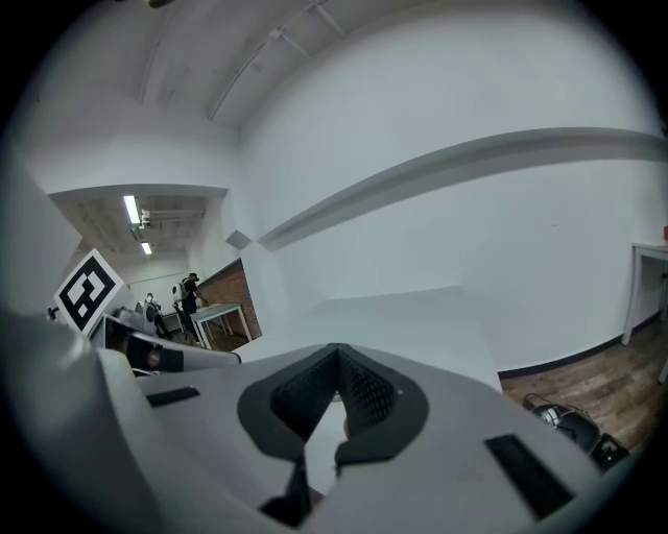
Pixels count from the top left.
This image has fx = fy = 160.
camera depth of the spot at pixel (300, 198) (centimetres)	112.8
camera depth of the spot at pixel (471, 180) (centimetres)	65.0
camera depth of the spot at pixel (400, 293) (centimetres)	97.6
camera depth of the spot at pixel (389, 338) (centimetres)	53.7
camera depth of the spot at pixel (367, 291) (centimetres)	112.2
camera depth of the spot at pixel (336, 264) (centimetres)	122.6
